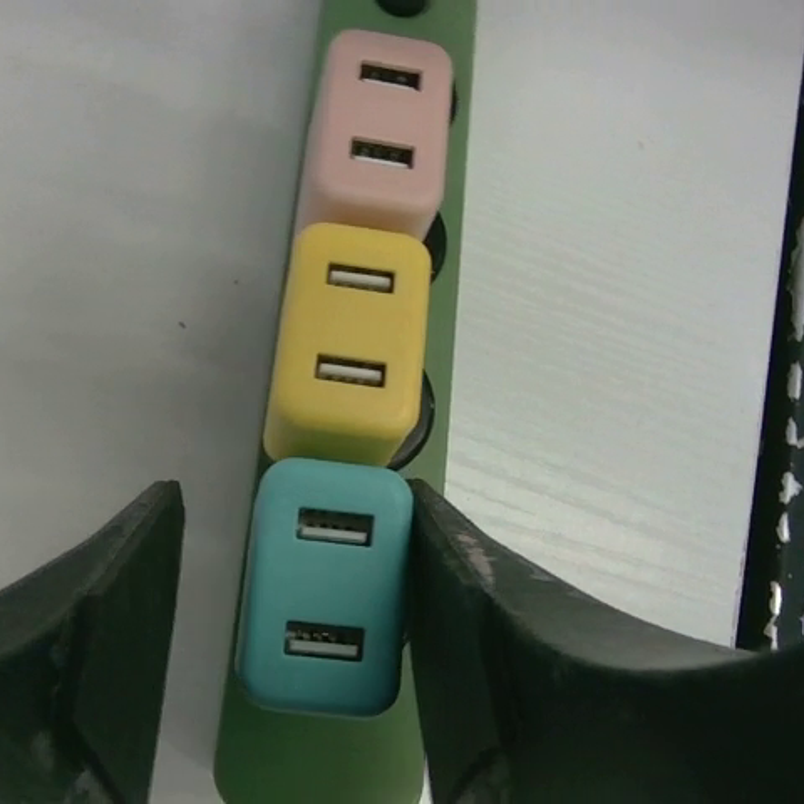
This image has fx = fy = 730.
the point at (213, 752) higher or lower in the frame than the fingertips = lower
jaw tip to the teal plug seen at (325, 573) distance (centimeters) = 3.6
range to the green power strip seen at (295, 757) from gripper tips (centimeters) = 5.4
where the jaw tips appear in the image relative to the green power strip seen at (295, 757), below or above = above
